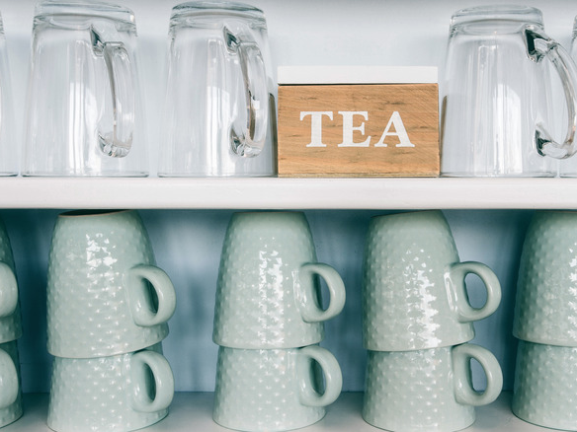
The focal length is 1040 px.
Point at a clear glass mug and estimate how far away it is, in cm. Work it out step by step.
Location: (504, 96)
Edge pixels: (502, 5), (508, 175)
Apparent size = √((508 − 502)² + (175 − 5)²) = 170 px
True size ≈ 12.9 cm
Distance from the camera = focal length × true size / apparent size = 1040 × 12.9 / 170 = 78.9 cm
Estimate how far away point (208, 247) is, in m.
0.887
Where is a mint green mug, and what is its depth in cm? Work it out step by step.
Location: (105, 287)
Edge pixels: (97, 212), (111, 354)
Apparent size = √((111 − 97)² + (354 − 212)²) = 143 px
True size ≈ 10.5 cm
Distance from the camera = focal length × true size / apparent size = 1040 × 10.5 / 143 = 76.4 cm
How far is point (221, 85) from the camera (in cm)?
79.6
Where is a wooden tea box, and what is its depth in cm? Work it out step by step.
Location: (357, 121)
Edge pixels: (278, 119), (438, 123)
Apparent size = √((438 − 278)² + (123 − 119)²) = 160 px
True size ≈ 11.6 cm
Distance from the camera = focal length × true size / apparent size = 1040 × 11.6 / 160 = 75.4 cm
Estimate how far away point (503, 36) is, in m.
0.796
